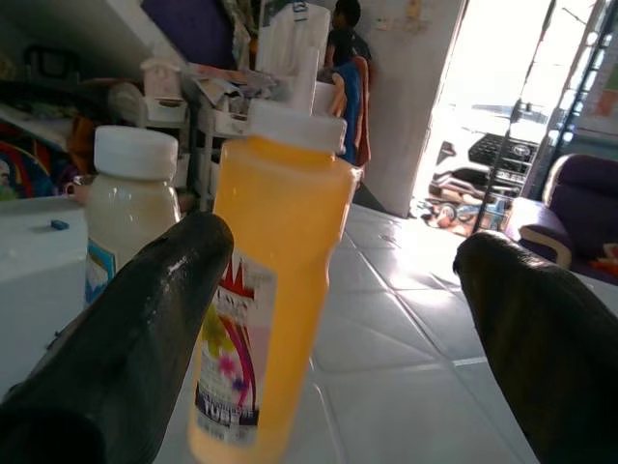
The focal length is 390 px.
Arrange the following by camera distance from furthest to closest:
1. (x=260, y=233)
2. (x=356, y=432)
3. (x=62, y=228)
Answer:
(x=62, y=228), (x=356, y=432), (x=260, y=233)

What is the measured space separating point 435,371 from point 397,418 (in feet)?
0.214

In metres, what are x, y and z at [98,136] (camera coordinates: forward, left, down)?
(0.194, 0.104, -0.044)

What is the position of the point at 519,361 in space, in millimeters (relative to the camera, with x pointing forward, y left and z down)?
(76, -41, 26)

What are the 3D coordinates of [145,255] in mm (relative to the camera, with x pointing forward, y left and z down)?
(75, 31, 5)

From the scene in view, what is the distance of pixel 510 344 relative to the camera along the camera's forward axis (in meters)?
0.078

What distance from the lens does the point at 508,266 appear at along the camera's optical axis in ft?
0.273

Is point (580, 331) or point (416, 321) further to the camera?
point (416, 321)

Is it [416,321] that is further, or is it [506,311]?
[416,321]

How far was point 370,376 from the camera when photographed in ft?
0.894

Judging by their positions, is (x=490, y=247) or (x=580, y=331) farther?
(x=490, y=247)

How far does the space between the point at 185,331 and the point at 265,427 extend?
131mm

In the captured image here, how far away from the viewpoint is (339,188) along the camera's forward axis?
149mm

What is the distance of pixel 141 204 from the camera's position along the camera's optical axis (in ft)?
0.641

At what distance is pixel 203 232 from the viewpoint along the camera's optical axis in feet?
0.300

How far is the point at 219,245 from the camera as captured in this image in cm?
9.4

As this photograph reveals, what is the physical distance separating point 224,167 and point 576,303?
12.3 centimetres

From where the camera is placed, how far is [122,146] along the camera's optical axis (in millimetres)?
194

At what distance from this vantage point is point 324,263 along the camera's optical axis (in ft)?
0.534

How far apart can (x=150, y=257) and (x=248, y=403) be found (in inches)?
4.93

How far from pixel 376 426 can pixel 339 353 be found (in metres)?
0.067

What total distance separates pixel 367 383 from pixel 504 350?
0.202 m

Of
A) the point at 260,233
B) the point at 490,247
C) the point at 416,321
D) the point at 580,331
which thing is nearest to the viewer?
the point at 580,331
